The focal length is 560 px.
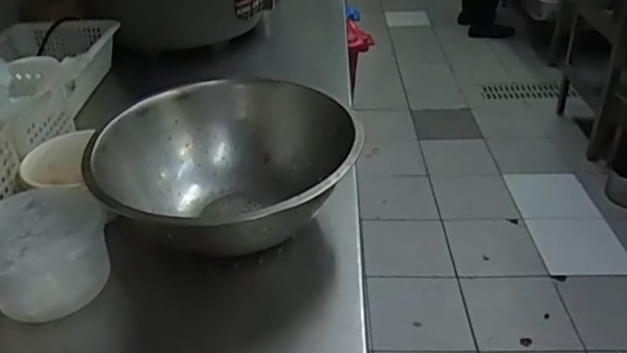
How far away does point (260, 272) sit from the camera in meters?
0.68

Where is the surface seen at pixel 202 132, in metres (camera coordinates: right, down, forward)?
(-0.160, -0.063, 0.805)

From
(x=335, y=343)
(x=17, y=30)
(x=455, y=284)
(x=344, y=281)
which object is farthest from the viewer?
(x=455, y=284)

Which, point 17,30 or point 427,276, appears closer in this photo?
point 17,30

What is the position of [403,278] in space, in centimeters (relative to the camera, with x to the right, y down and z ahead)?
(29.6, 33.4, 182.9)

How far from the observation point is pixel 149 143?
2.483ft

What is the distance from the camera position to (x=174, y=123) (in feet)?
2.58

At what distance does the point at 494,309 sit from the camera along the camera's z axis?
1746 millimetres

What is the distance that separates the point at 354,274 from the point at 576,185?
69.70 inches

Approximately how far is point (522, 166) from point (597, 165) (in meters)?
0.29

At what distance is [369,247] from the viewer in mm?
1910

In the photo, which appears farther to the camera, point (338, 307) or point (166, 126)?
point (166, 126)

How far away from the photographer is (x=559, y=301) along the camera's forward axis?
69.28 inches

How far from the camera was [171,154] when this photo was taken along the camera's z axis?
78.2 cm

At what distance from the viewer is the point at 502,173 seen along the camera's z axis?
2.37m

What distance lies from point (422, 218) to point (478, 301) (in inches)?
16.62

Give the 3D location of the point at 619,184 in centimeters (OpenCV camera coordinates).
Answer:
(112.6, 2.8, 205.3)

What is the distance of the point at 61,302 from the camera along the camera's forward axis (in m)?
0.60

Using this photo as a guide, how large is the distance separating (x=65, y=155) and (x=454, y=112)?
2.31 m

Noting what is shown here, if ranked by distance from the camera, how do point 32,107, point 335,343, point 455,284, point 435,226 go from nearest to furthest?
point 335,343
point 32,107
point 455,284
point 435,226

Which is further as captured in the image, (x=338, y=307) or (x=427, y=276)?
(x=427, y=276)

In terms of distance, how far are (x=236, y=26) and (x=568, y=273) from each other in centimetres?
134.7

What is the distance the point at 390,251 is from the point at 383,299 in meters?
0.21
